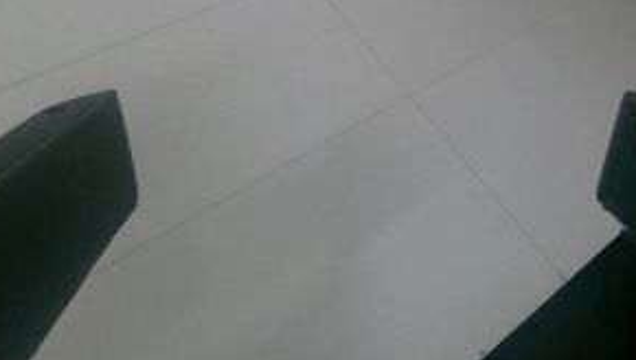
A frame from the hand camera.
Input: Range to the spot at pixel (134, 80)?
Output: about 21.4 centimetres
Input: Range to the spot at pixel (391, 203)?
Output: about 20.5 centimetres
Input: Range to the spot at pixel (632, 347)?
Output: about 19.2 centimetres
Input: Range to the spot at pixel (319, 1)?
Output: about 24.6 centimetres
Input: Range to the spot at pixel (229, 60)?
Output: about 22.4 centimetres
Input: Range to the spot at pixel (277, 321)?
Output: about 18.0 centimetres
